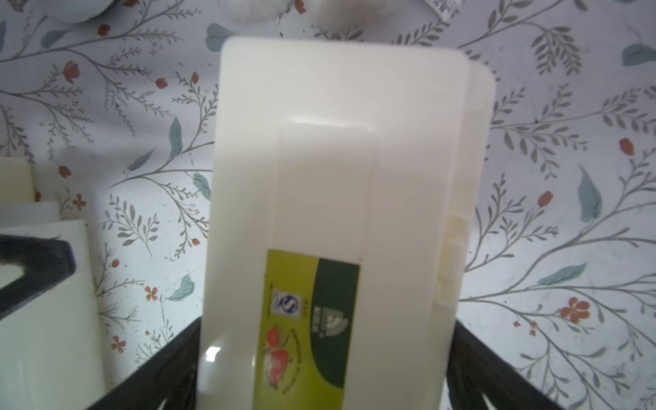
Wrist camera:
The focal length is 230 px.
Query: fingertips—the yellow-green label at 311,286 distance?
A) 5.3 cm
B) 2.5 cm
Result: B
